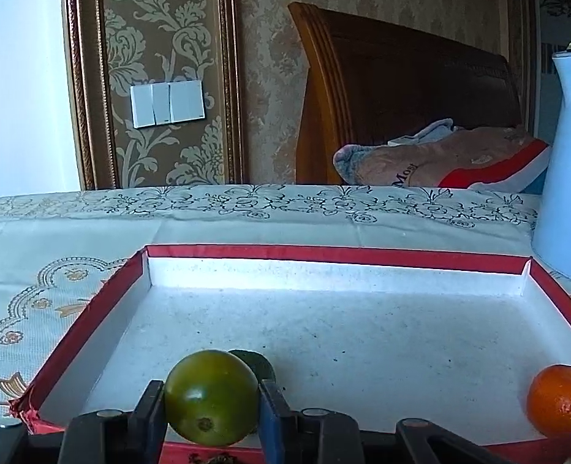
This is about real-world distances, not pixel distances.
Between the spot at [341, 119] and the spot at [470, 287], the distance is 37.1 inches.
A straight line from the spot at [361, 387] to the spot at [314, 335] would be 2.2 inches long.
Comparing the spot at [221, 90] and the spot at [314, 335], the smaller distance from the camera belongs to the spot at [314, 335].
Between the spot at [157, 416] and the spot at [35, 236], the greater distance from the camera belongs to the spot at [35, 236].
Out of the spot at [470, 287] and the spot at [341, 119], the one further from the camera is the spot at [341, 119].
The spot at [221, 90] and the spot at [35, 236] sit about 26.9 inches from each other.
